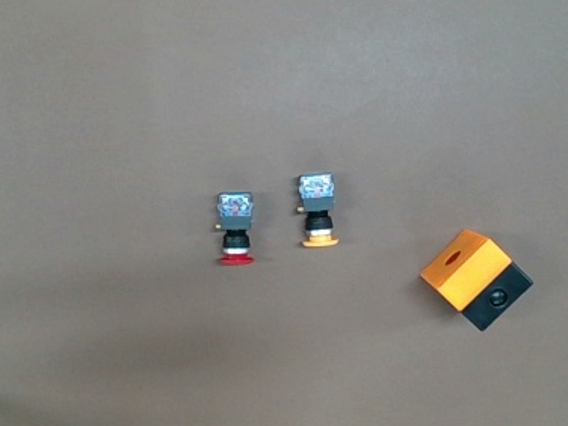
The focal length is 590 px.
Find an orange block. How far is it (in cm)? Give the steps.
Pixel: (473, 260)
Endpoints: (440, 293), (491, 241)
Apparent span = √((491 - 440)² + (293 - 241)²) = 73 px
Actual span ≈ 7.1 cm
Depth = focal length · actual span / apparent span = 590 · 7.1 / 73 = 57.4 cm
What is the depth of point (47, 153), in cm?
64.8
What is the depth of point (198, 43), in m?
0.625
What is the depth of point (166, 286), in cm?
66.4
